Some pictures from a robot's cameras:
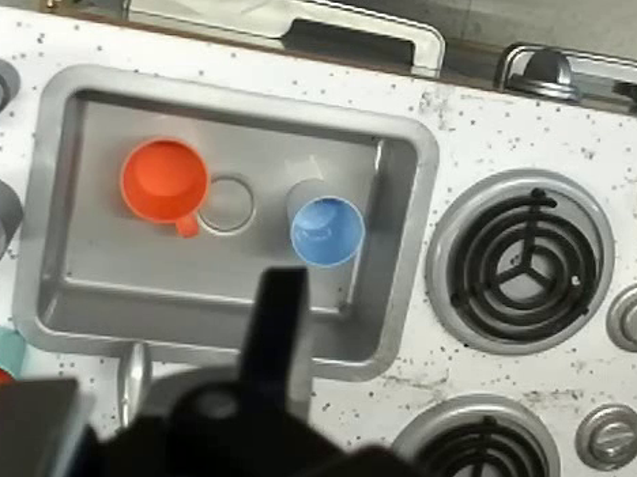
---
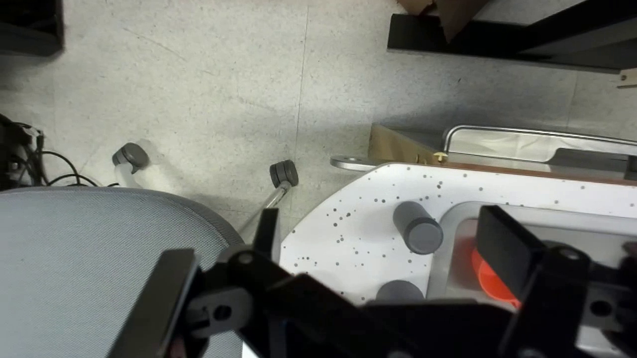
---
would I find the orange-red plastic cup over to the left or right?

right

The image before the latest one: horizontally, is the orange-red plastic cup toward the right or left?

left

